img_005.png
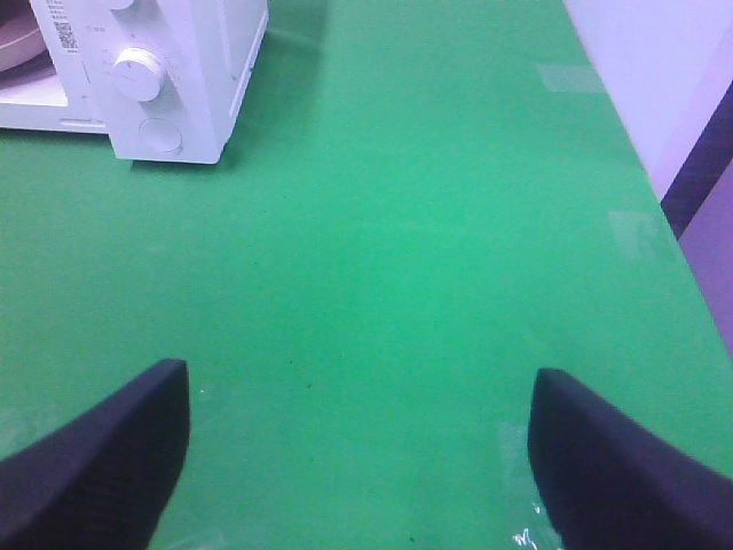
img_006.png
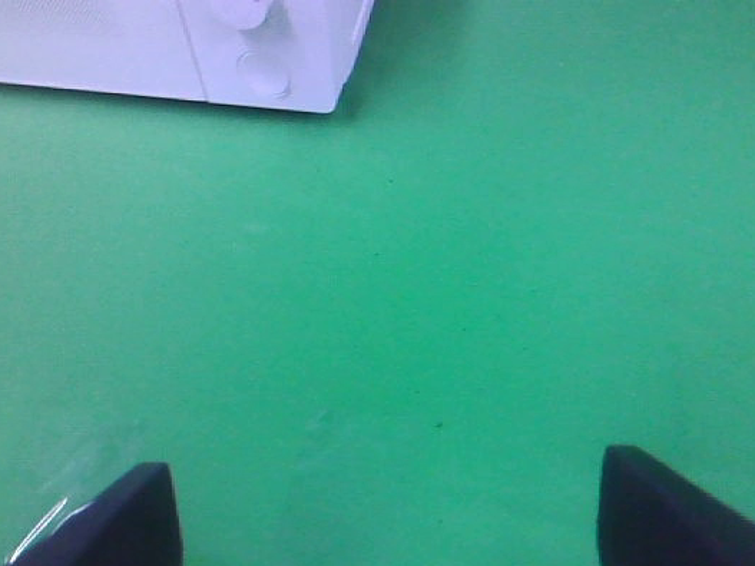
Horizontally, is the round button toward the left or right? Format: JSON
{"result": "left"}
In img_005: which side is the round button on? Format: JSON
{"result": "left"}
